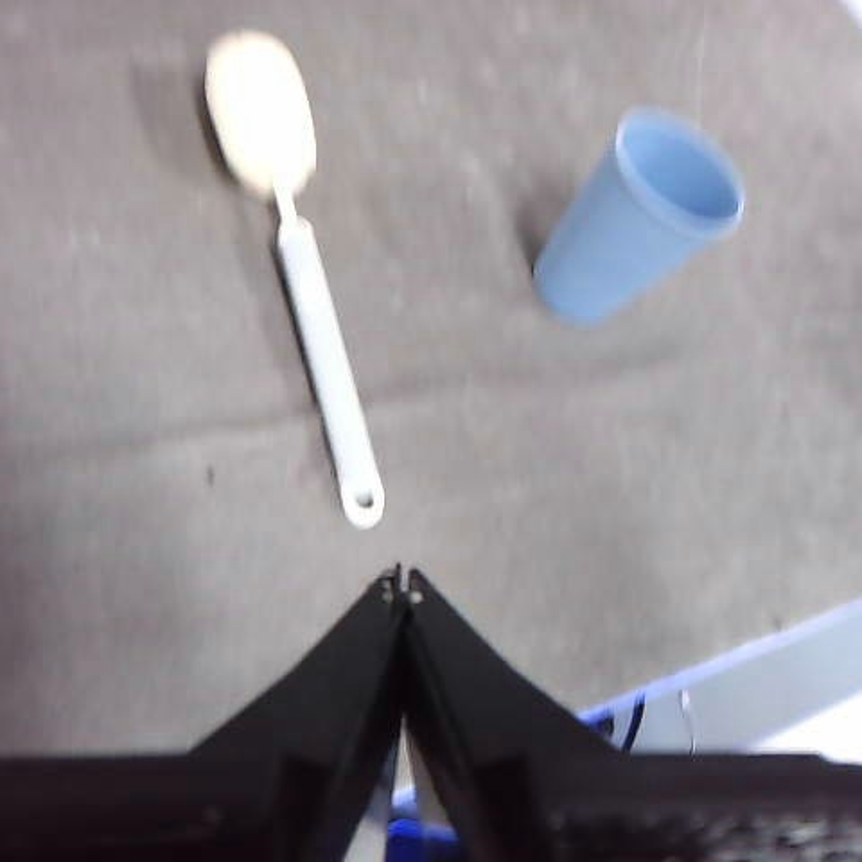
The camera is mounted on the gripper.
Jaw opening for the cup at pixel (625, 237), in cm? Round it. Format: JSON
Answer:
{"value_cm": 7}
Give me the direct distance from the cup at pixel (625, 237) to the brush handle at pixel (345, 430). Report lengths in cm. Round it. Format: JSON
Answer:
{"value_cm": 19}
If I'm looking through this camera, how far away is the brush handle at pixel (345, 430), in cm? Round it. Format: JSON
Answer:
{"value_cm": 38}
